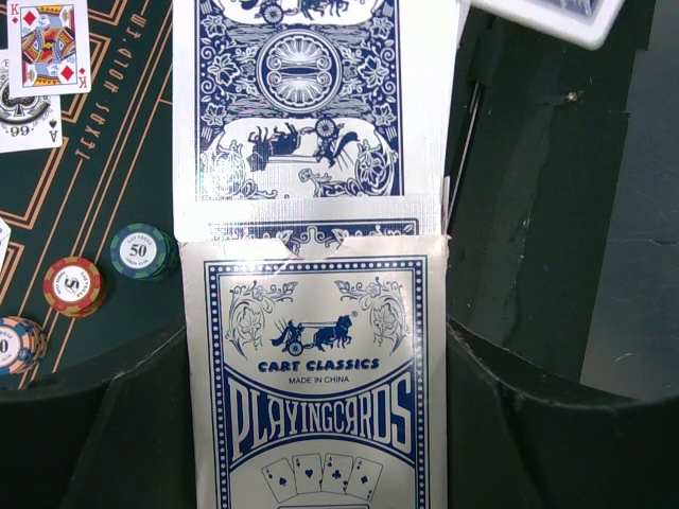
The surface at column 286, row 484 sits 0.102 m from the camera.
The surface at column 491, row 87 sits 0.369 m from the camera.
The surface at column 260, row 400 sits 0.102 m from the camera.
